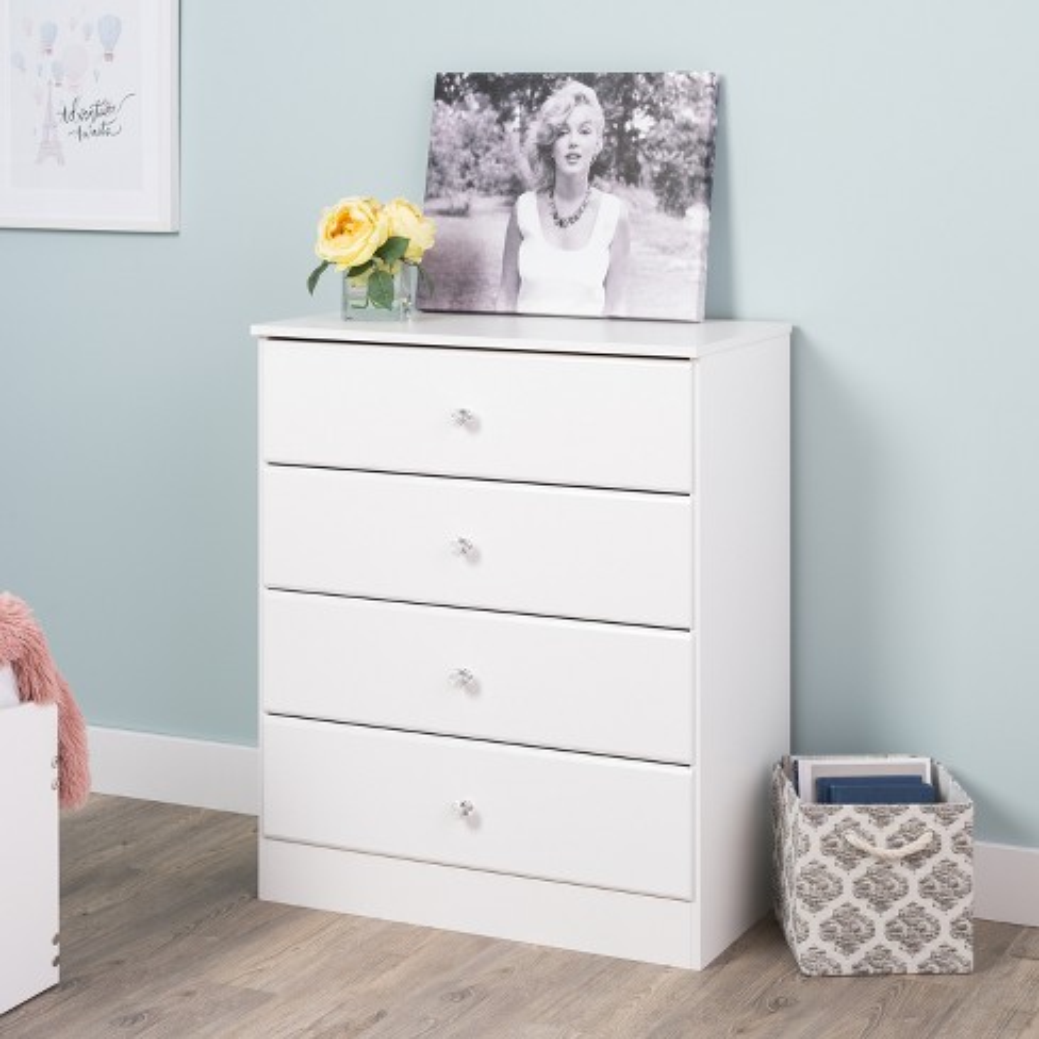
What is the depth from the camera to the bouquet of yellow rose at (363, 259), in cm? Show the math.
Edge pixels: (315, 248), (432, 247)
Physical size parallel to the image plane ≈ 17.2 cm
Size in the image = √((432 − 315)² + (248 − 247)²) = 117 px
Focal length ≈ 1930 px
Depth = focal length × physical size / size in the image = 1930 × 17.2 / 117 = 283.7 cm
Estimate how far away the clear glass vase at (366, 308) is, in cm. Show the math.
Edge pixels: (341, 292), (416, 292)
Physical size parallel to the image plane ≈ 11.1 cm
Size in the image = 416 − 341 = 75 px
Depth = focal length × physical size / size in the image = 1930 × 11.1 / 75 = 285.6 cm
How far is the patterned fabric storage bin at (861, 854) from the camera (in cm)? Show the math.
Edge pixels: (873, 756), (873, 974)
Physical size parallel to the image plane ≈ 29.4 cm
Size in the image = 974 − 756 = 218 px
Depth = focal length × physical size / size in the image = 1930 × 29.4 / 218 = 260.3 cm
